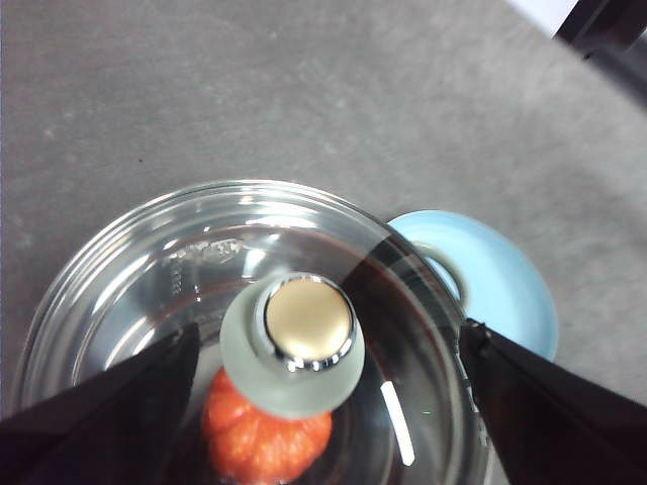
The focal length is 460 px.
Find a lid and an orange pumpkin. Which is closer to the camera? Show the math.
Lid: at (345, 320), depth: about 20.7 cm
Orange pumpkin: at (257, 449), depth: about 25.5 cm
Comparison: 20.7 < 25.5
Answer: lid
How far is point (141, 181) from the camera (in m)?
0.460
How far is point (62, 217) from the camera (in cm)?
41.6
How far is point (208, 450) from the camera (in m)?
0.267
